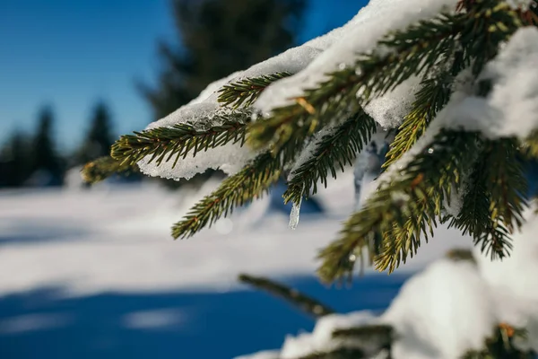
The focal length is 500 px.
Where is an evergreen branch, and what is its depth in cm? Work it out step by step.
Pixel: (361, 79)
Edge pixels: (250, 144), (467, 20)
Span in pixels = sqrt((467 - 250)**2 + (144 - 20)**2) = 250 px
True span ~ 17.0 cm
Depth = focal length * true span / span in pixels = 500 * 17.0 / 250 = 34.0 cm
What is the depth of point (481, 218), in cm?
41.0
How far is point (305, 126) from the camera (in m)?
0.328
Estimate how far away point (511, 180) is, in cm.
34.2
